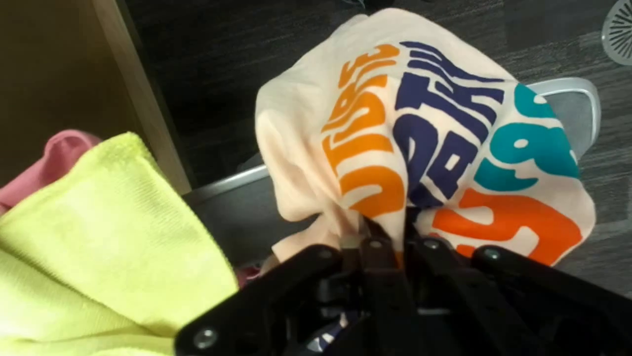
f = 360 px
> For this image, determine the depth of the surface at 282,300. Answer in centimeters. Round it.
10 centimeters.
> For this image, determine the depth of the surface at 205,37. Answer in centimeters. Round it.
121 centimeters.
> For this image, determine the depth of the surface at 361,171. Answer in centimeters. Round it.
14 centimeters.
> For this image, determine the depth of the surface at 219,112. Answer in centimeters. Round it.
129 centimeters.
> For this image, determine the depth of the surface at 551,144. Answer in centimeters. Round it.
16 centimeters.
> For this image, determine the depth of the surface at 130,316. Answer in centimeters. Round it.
21 centimeters.
